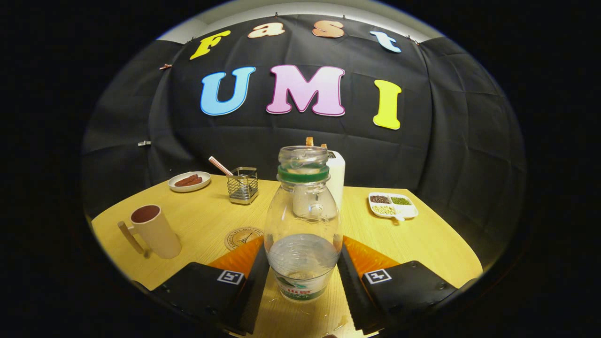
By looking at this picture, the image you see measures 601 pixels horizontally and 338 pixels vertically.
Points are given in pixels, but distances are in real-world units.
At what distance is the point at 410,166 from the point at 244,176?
76.1 cm

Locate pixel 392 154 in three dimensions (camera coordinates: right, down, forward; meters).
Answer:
(0.422, -0.115, 0.643)

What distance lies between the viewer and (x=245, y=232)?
0.876ft

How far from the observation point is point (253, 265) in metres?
0.085

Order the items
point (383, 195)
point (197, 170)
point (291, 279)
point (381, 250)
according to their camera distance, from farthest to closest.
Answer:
point (197, 170), point (383, 195), point (381, 250), point (291, 279)

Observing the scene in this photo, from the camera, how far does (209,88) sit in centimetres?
59.8

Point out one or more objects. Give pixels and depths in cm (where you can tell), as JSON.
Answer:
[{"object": "coaster", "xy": [242, 237], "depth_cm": 24.9}, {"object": "bottle", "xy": [303, 225], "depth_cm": 8.9}, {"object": "plate", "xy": [189, 181], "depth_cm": 54.3}, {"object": "divided dish", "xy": [393, 205], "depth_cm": 38.3}, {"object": "table", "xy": [422, 239], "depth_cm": 23.9}, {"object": "cup", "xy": [154, 231]}]

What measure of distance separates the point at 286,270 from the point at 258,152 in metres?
0.659

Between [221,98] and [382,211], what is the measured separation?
0.890 meters

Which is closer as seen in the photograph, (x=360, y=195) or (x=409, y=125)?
(x=360, y=195)

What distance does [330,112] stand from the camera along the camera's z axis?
59.9 cm

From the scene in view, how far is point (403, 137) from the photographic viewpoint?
0.616 m

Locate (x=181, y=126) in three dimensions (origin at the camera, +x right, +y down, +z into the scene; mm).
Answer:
(-784, -356, 695)

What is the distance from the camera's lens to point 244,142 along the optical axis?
0.679 metres

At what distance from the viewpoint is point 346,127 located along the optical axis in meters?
0.619

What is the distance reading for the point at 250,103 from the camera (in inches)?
24.25

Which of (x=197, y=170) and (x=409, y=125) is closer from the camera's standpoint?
(x=409, y=125)

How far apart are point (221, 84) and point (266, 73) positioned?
262 millimetres
